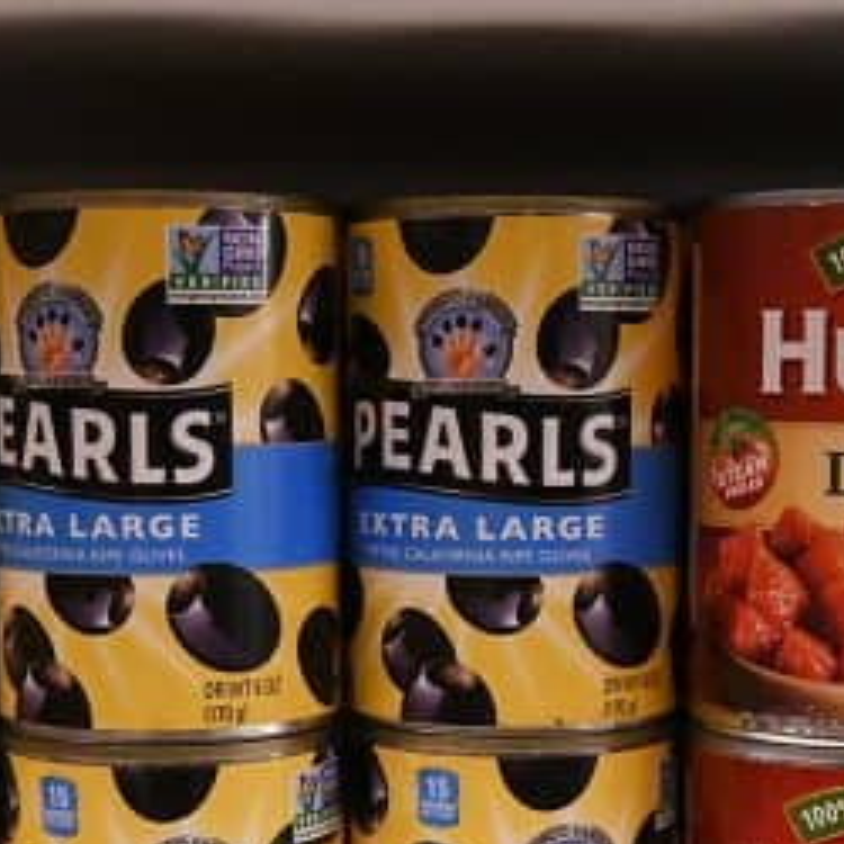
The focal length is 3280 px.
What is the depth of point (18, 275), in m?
0.67
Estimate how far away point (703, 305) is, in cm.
68.5
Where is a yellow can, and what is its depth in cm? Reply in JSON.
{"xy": [163, 464], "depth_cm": 66.8}
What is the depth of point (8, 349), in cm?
67.5
